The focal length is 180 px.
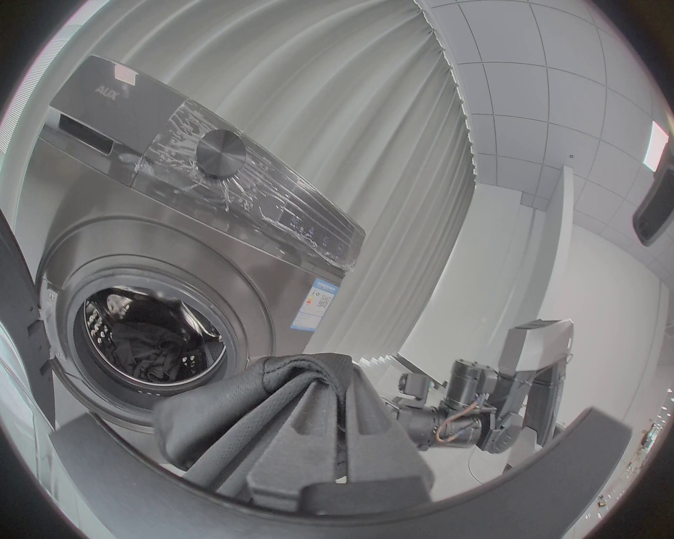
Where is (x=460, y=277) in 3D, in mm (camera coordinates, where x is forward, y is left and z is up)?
(2142, -1648, -113)

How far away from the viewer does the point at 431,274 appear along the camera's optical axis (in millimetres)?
1985

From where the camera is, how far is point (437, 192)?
1384 millimetres

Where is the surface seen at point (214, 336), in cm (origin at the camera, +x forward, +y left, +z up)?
(53.9, 42.4, -23.3)

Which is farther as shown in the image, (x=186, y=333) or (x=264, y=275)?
(x=186, y=333)

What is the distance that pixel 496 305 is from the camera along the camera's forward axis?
1.819 meters

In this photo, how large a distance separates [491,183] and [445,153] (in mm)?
1608

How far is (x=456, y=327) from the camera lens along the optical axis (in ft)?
6.667

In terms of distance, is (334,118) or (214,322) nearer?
(214,322)

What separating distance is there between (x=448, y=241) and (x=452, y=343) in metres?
1.290

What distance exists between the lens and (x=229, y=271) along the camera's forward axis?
0.234 meters

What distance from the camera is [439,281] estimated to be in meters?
2.286

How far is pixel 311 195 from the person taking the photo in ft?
0.888

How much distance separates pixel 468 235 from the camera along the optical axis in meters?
2.183

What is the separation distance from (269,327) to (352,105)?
93.1cm

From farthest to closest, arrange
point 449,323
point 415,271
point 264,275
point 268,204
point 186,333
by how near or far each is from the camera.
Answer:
point 449,323 → point 415,271 → point 186,333 → point 264,275 → point 268,204

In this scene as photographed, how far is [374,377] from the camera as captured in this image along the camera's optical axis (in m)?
1.539

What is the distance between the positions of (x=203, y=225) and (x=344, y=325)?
1133 millimetres

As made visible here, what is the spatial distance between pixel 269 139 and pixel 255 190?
52.2 centimetres

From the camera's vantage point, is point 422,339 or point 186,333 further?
point 422,339

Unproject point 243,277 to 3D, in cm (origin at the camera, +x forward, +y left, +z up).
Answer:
(24.8, 13.5, -1.1)

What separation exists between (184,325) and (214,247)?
0.447 m

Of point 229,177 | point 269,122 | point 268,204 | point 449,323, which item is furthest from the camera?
point 449,323
